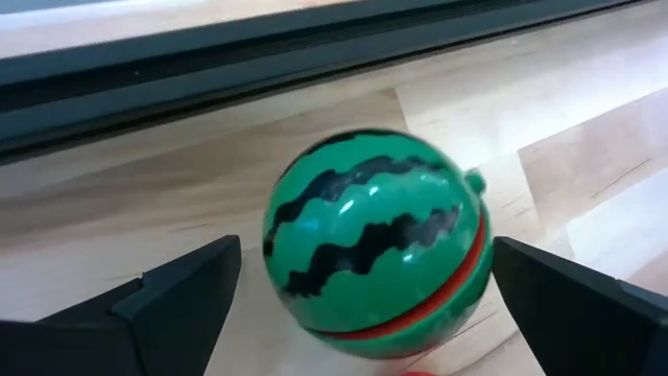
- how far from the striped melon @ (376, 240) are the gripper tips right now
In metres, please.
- 0.031 m.
